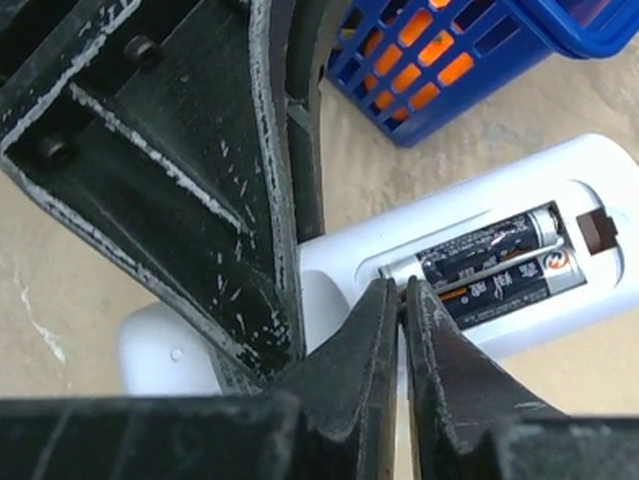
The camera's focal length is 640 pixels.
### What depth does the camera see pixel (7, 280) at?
Around 14.6 inches.

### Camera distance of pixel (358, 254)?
Around 6.1 inches.

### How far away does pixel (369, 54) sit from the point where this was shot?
Around 15.3 inches.

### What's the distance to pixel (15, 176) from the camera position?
Around 5.7 inches.

